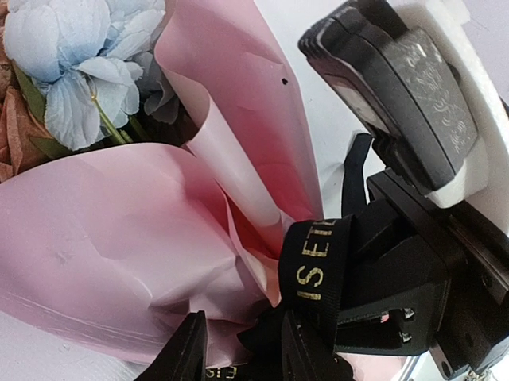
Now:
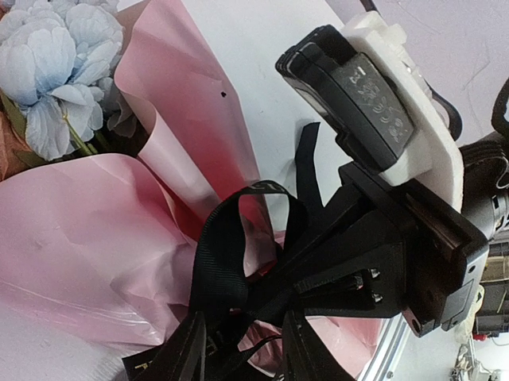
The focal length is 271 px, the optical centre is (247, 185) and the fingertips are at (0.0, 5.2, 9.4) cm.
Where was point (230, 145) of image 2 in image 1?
[288, 141]
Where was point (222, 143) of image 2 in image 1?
[279, 137]
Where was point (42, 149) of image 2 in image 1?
[65, 136]
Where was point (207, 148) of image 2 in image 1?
[262, 141]
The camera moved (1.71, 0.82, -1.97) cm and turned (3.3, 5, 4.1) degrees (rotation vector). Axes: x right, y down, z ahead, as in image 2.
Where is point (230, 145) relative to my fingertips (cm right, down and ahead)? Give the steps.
Same point in image 1: (288, 141)
Lens distortion: small
Without the rotation = (288, 141) rotated by (-3.3, -5, -4.1) degrees = (261, 155)
Parallax in x = 261 - 230 = 31 px
Pixels from centre = 261 - 247 = 14 px
Depth = (focal length * move right - pixels from centre * move ahead) / parallax = (271 * 1.71 - 14 * (-1.97)) / 31 = (463.41 - (-27.58)) / 31 = 490.99 / 31 = 15.8 cm
Right of the camera = (x - centre x) * depth / focal length = (230 - 247) * 15.8 / 271 = -1.0 cm
Down from the camera = (y - centre y) * depth / focal length = (145 - 185) * 15.8 / 271 = -2.3 cm
From the fingertips = (right, down, depth) - fingertips = (-1.0, -2.3, 15.8) - (0.0, 5.2, 9.4) = (-1.0, -7.5, 6.4) cm
Between the fingers? no
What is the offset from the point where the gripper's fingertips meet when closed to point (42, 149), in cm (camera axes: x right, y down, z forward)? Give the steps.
Same point in image 1: (65, 136)
Lens distortion: too large to triangulate
Estimated depth ≈ 9.3 cm
Right of the camera ≈ -8.9 cm
Down from the camera ≈ -1.6 cm
From the fingertips = (right, down, depth) - fingertips = (-8.9, -1.6, 9.3) - (0.0, 5.2, 9.4) = (-8.9, -6.8, -0.1) cm
Between the fingers? no
